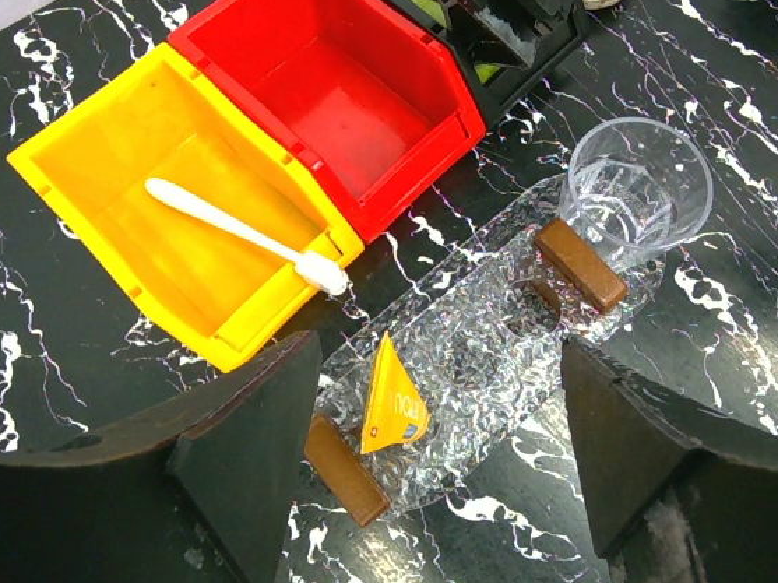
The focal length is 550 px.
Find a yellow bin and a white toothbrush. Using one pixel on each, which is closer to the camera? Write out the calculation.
Yellow bin: at (217, 292), depth ~ 37.9 cm
White toothbrush: at (320, 271), depth ~ 32.9 cm
Compare the depths: 32.9 < 37.9
Closer to the camera: white toothbrush
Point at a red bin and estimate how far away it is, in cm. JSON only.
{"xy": [348, 83], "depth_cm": 43.3}
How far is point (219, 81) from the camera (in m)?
0.341
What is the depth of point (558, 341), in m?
0.305
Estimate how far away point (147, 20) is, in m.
0.448
